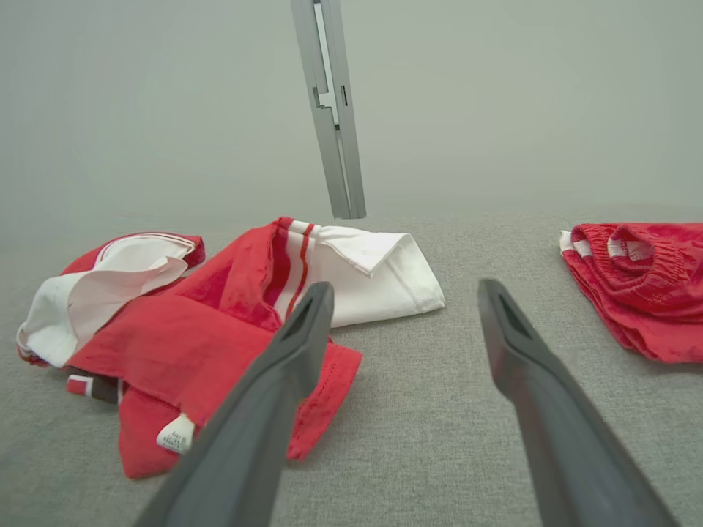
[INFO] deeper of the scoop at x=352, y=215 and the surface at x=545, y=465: Not visible.
